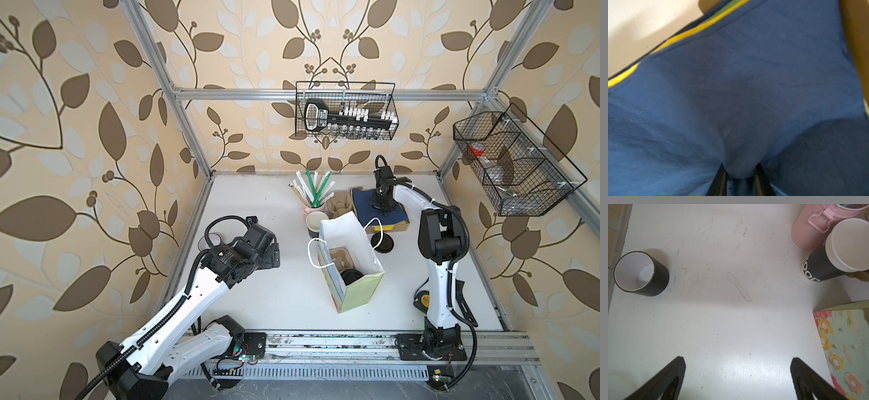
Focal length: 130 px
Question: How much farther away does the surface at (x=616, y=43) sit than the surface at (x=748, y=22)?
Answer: 3.6 cm

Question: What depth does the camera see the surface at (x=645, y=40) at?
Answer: 12.2 cm

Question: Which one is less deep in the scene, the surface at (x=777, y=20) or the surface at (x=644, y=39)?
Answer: The surface at (x=777, y=20)

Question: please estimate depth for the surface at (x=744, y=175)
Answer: 8.7 cm

